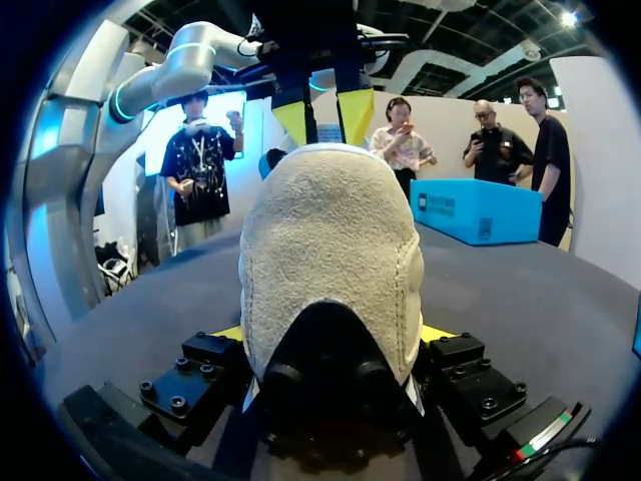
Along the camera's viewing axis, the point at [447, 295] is 8.2 inches out.
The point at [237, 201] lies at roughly 76.4 inches from the camera.
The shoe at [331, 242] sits 2.2 inches from the camera.
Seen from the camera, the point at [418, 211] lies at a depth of 25.6 inches.
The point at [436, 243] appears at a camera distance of 16.3 inches.
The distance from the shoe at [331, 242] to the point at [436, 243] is 16.5 inches.
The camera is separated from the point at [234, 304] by 7.9 inches.
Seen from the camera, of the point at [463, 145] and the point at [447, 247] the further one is the point at [463, 145].
